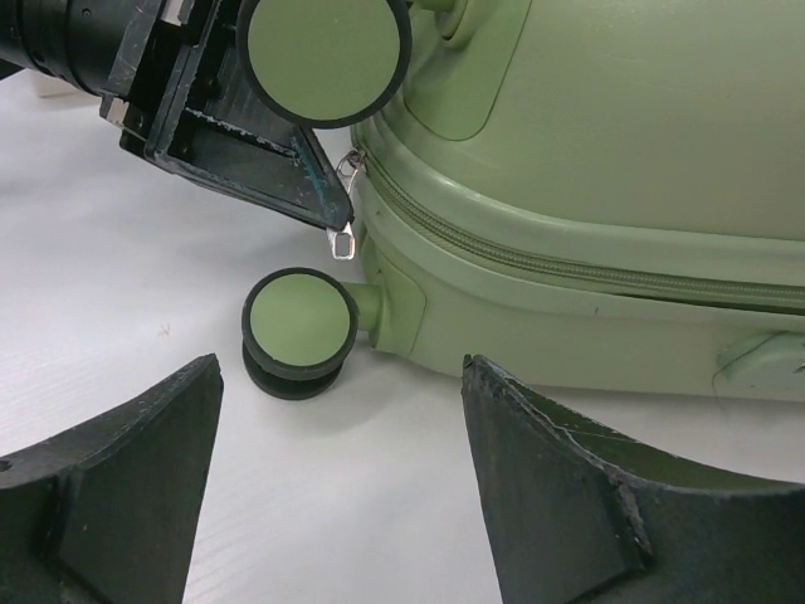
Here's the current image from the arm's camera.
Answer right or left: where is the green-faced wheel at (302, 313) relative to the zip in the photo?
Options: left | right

left

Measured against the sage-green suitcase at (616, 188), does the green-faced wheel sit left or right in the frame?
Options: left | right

left

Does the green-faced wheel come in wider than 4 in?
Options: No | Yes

No

